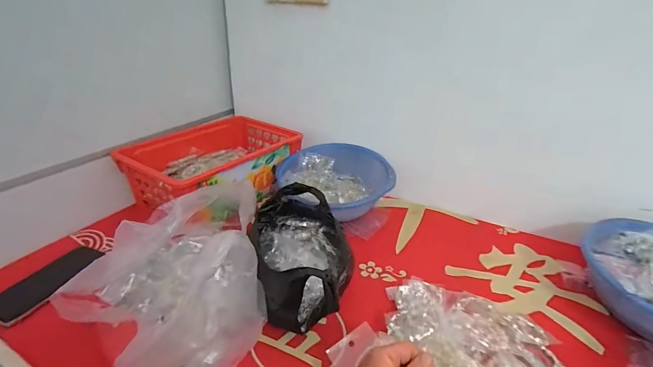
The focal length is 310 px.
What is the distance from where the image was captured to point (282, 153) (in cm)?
78.4

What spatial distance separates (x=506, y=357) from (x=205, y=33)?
867 millimetres

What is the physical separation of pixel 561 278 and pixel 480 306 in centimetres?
20.7

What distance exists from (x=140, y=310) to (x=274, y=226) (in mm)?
238

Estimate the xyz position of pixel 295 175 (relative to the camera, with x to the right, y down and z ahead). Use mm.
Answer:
(-76, -19, 772)

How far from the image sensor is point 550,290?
563 millimetres

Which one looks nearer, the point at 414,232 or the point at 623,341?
the point at 623,341

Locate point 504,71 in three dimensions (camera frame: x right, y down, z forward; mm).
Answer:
(431, -271, 763)

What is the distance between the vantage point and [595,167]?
68.4 centimetres

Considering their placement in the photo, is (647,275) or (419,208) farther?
(419,208)

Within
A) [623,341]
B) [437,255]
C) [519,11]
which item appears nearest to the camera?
[623,341]

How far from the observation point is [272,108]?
3.384ft

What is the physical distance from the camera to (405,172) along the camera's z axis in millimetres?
848

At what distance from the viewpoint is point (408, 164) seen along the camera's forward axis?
2.776 feet

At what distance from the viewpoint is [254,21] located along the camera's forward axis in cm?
88.1

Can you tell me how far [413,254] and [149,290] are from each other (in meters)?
0.476

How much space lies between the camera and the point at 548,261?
2.072 feet

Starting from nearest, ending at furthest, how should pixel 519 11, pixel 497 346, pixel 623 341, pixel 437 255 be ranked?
pixel 497 346
pixel 623 341
pixel 437 255
pixel 519 11

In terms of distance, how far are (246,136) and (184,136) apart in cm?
17.5

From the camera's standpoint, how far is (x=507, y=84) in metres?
0.767

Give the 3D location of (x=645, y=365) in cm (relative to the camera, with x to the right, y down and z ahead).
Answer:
(45.0, 25.7, 44.4)

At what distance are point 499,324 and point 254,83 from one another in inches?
33.77

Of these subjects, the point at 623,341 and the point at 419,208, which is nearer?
the point at 623,341
